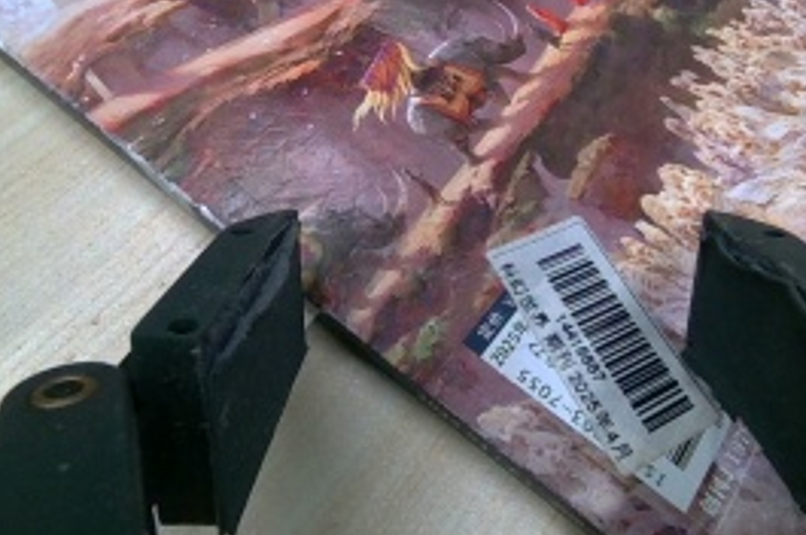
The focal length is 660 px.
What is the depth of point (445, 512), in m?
0.10
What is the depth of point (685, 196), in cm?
11.1
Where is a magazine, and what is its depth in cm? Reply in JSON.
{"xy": [445, 53], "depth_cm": 13.8}
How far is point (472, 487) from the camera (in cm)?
10.0
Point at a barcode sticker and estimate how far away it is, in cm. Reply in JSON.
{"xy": [612, 357], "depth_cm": 10.7}
